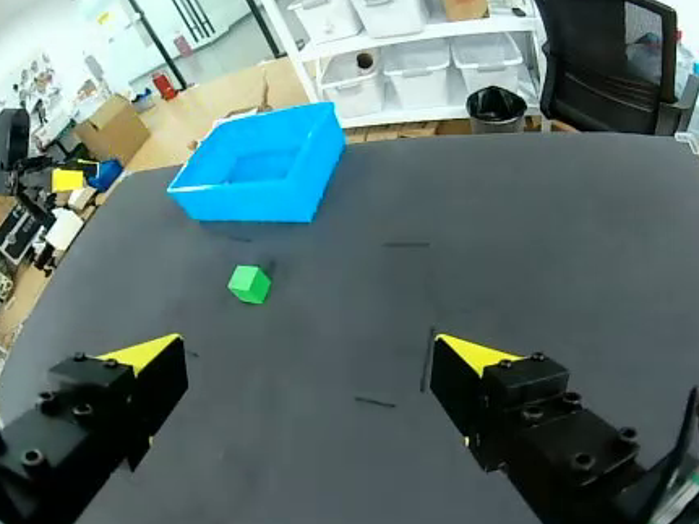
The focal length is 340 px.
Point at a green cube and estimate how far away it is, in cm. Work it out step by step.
Pixel: (250, 284)
Edge pixels: (232, 275), (268, 293)
Span in the image = √((268 - 232)² + (293 - 275)²) = 40 px
True span ≈ 4.4 cm
Distance = focal length · true span / span in the image = 340 · 4.4 / 40 = 37.4 cm
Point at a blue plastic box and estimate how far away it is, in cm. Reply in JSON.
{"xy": [265, 166], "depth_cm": 54.2}
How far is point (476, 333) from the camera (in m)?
0.254
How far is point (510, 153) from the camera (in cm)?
36.8
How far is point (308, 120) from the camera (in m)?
0.491
